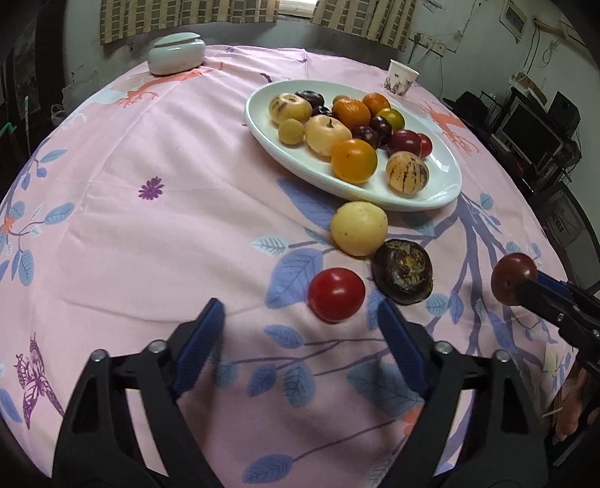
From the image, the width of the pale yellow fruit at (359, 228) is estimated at 4 cm.
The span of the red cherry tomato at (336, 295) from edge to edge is 3 cm.
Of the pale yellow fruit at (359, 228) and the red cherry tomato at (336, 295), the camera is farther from the pale yellow fruit.
